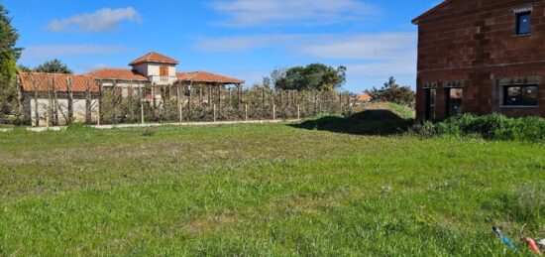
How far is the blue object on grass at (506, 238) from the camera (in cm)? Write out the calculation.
Endpoints: (492, 226), (517, 251)
Actual size ≈ 35.5 cm
Apparent size = √((517 - 492)² + (251 - 226)²) = 35 px
Focal length ≈ 450 px
Distance = focal length × actual size / apparent size = 450 × 35.5 / 35 = 456.4 cm
